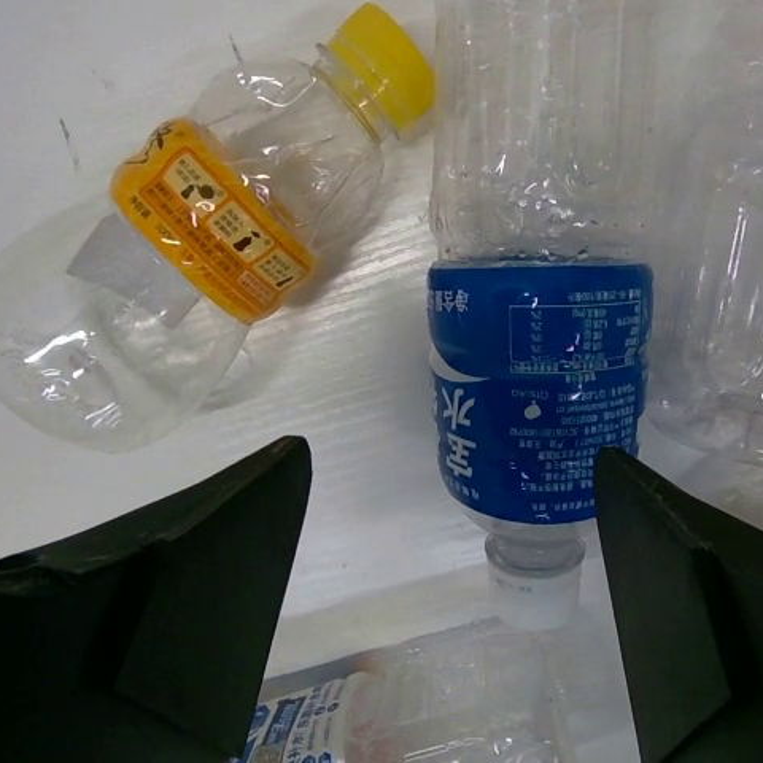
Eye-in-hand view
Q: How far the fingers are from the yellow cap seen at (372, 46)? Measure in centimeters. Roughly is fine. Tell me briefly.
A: About 11 cm from the yellow cap seen at (372, 46).
